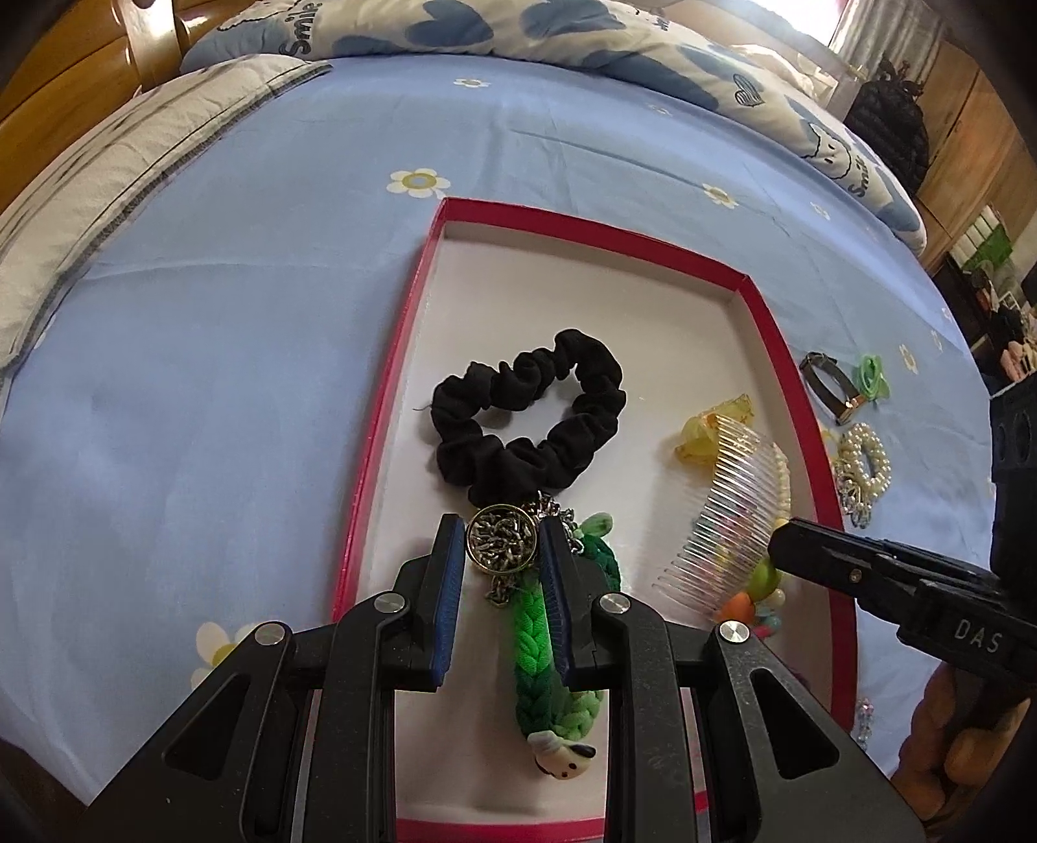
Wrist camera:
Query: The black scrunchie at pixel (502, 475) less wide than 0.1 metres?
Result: Yes.
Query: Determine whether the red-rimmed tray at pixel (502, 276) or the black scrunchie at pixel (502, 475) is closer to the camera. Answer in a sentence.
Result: Of the red-rimmed tray at pixel (502, 276) and the black scrunchie at pixel (502, 475), the camera is closer to the black scrunchie.
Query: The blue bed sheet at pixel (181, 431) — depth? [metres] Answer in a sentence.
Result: The estimated depth of the blue bed sheet at pixel (181, 431) from the camera is 0.136 metres.
